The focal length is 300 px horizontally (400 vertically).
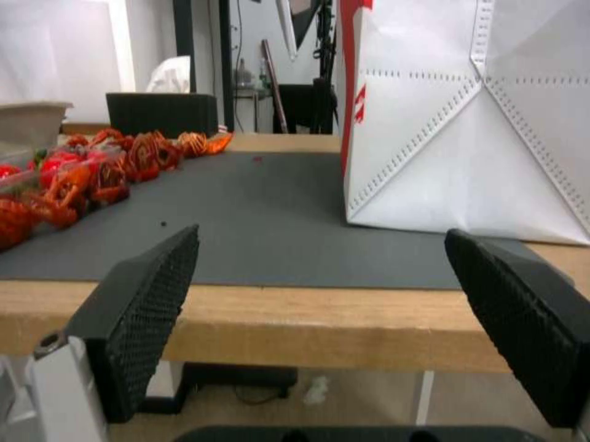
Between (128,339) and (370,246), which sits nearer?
(128,339)

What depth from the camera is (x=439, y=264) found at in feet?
0.682

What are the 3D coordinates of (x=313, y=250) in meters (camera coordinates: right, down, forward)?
(0.014, 0.016, 0.227)

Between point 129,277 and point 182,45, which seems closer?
point 129,277

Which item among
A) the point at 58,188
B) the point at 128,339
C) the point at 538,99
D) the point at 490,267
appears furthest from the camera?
the point at 58,188

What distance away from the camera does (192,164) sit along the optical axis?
1.561 feet

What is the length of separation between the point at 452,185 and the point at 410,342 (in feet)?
0.422

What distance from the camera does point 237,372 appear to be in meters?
1.193

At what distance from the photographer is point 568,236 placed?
229 millimetres

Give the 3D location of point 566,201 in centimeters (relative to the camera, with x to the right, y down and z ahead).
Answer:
(20.7, -1.2, 22.5)

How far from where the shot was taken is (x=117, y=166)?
13.43 inches

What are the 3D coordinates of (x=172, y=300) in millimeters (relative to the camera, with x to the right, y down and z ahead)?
(-41, 20, 99)

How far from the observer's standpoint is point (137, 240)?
243mm

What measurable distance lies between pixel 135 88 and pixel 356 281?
811mm

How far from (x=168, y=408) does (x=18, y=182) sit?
1.010 meters

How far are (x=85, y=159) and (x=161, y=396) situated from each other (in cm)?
94.6

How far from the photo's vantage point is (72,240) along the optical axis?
242 millimetres

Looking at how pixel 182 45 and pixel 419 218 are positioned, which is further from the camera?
pixel 182 45

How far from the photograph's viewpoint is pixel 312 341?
0.160 metres

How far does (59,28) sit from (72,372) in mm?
909

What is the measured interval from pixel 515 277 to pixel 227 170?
396 millimetres

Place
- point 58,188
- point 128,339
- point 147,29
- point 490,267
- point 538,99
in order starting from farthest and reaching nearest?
point 147,29 → point 58,188 → point 538,99 → point 490,267 → point 128,339

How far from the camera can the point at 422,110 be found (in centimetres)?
23.3
